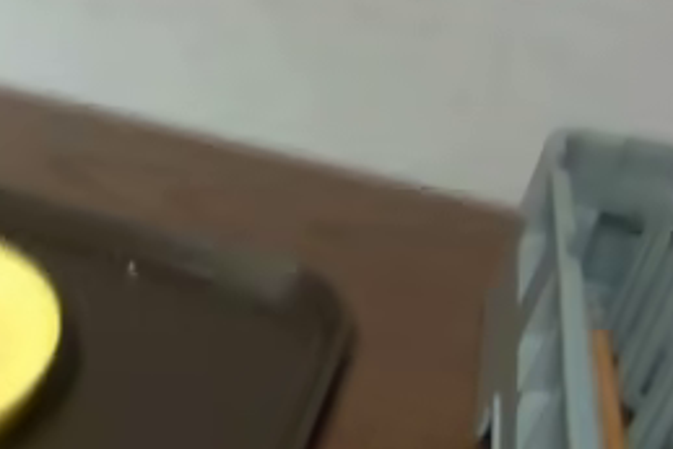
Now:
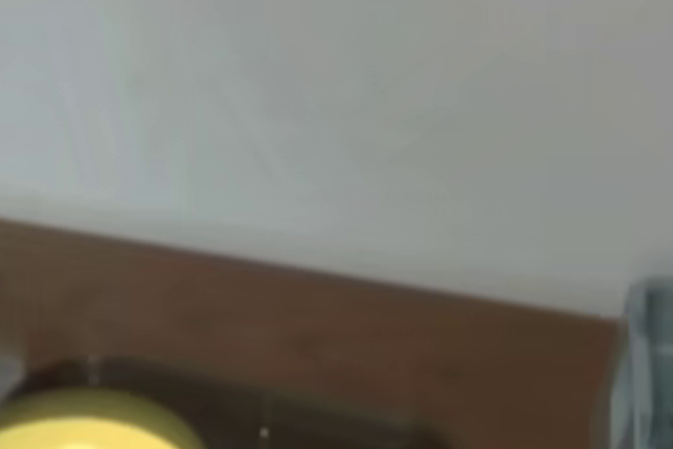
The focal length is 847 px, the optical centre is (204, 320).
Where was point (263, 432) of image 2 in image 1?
[130, 266]
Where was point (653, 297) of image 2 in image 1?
[572, 145]
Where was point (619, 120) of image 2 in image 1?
out of view
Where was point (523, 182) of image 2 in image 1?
[437, 45]
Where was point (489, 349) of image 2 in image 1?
[383, 220]
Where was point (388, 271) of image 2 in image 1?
[281, 140]
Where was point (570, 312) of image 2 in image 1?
[468, 199]
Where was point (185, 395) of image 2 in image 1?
[41, 225]
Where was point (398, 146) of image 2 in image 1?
out of view
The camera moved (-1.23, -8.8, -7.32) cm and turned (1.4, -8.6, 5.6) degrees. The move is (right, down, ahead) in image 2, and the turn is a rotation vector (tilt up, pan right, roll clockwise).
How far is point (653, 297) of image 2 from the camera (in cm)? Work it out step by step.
Match in image 1: (572, 145)
Lens distortion: small
With the camera's turn undone = (572, 145) rotated by (-1.4, 8.6, -5.6) degrees = (712, 109)
Parallax in y = 109 - 297 = -188 px
Pixels from centre = 109 - 320 = -211 px
Depth = (focal length * move down - pixels from centre * move ahead) / parallax = (847 * (-8.8) - (-211) * (-7.32)) / (-188) = (-7453.6 - 1544.52) / (-188) = -8998.12 / (-188) = 47.9 cm
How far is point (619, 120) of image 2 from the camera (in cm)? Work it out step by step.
Match in image 1: out of view, so can't triangulate
Estimated depth ~ 56.0 cm
